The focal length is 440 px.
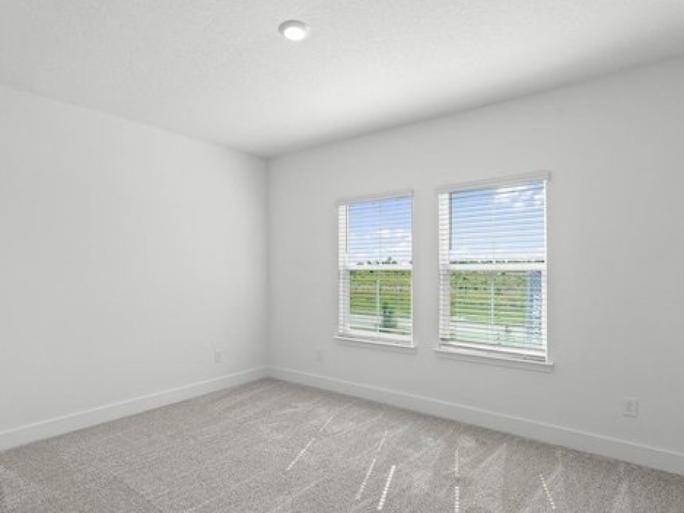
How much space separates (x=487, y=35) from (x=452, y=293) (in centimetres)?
204

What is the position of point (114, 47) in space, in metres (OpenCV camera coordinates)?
(-1.36, -1.25, 2.57)

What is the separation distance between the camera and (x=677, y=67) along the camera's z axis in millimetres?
2851

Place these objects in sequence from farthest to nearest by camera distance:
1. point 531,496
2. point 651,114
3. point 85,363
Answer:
point 85,363, point 651,114, point 531,496

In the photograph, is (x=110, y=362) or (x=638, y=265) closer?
(x=638, y=265)

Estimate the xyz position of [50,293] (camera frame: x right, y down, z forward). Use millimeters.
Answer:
(-2283, 292, 3283)

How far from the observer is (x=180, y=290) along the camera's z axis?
4.21 meters

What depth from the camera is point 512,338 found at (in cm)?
349

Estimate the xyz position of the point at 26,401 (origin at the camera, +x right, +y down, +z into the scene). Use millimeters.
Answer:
(-2354, 1084, 3108)

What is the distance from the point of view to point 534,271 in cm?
341

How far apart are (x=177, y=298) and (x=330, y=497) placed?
255 cm

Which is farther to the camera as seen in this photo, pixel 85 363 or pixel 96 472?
pixel 85 363

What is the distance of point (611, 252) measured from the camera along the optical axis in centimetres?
304

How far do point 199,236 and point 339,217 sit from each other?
4.79ft

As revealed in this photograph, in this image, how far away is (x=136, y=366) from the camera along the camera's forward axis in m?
3.83

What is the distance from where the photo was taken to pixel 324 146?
4.69 metres

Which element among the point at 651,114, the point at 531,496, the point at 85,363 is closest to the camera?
the point at 531,496

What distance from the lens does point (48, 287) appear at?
3.27 meters

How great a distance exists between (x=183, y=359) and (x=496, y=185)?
329 centimetres

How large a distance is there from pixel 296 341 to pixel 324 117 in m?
2.44

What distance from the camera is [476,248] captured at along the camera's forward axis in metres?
3.69

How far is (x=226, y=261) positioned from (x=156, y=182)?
1104 millimetres
